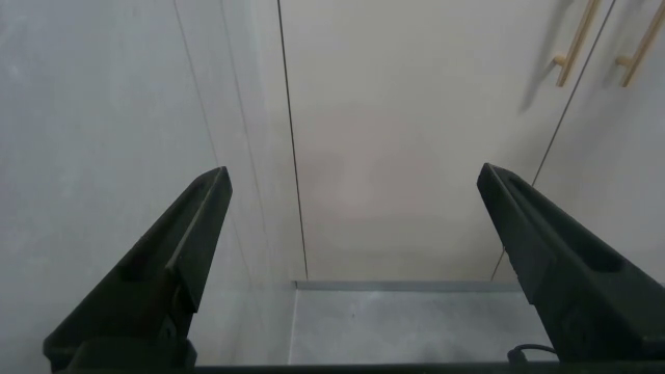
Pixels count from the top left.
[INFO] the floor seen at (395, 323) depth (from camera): 76.1 centimeters
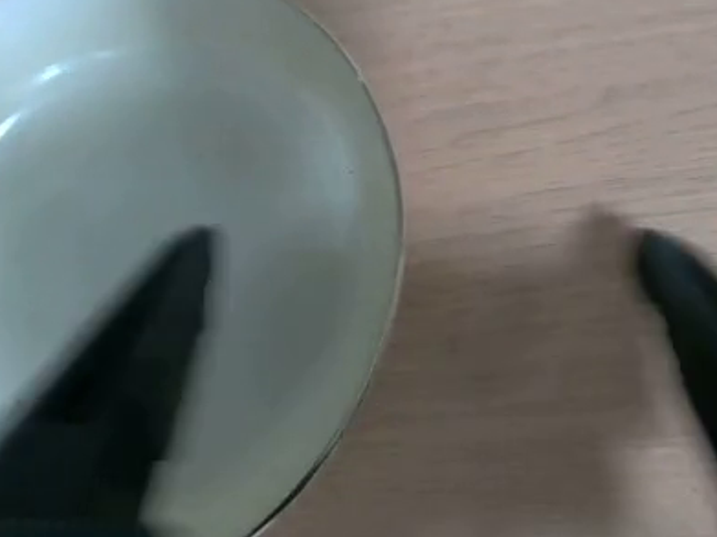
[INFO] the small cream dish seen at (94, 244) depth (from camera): 17.4 centimeters
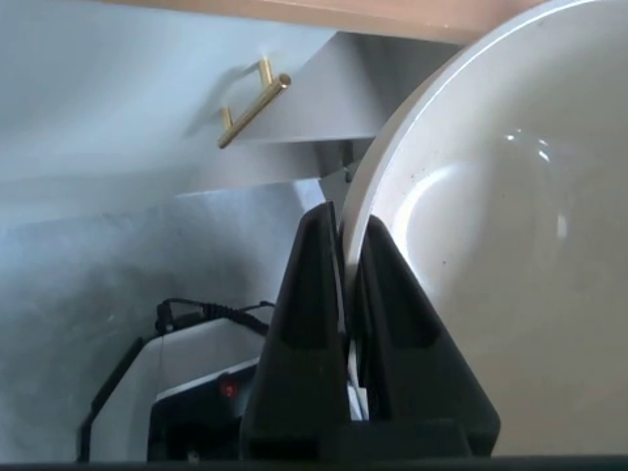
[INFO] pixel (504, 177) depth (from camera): 16.9 centimeters
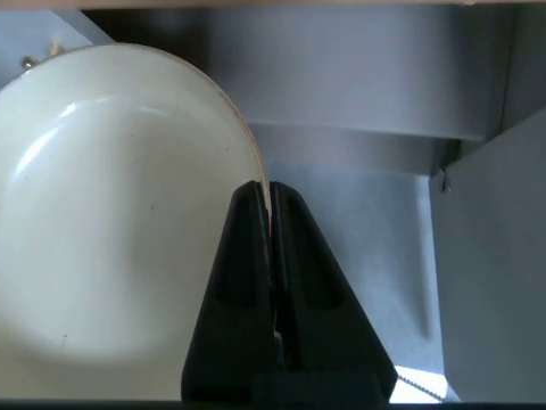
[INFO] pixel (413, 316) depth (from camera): 86.2 centimeters
